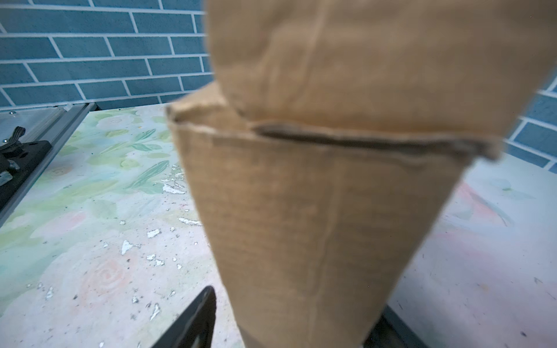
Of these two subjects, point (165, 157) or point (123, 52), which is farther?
point (123, 52)

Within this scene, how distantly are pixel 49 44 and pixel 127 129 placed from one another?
244 millimetres

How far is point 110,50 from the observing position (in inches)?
17.54

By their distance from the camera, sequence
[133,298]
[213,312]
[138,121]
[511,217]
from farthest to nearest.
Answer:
[138,121] → [511,217] → [133,298] → [213,312]

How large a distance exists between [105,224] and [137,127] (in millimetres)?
250

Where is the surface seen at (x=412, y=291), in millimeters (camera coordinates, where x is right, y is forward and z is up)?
(112, 169, -88)

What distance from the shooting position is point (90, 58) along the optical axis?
17.29 inches

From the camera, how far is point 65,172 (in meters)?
0.279

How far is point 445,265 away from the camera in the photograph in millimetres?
189

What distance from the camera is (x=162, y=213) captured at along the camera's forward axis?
0.748 ft

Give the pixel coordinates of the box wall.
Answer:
(325,211)

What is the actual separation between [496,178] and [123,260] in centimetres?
49.1

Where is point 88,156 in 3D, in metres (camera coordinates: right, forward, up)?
(-0.309, 0.311, 0.038)

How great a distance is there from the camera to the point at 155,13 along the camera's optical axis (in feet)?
1.457

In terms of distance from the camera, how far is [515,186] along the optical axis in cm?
28.4

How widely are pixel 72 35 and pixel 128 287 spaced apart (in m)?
0.540

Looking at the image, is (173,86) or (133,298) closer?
(133,298)

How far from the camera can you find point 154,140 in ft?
1.163
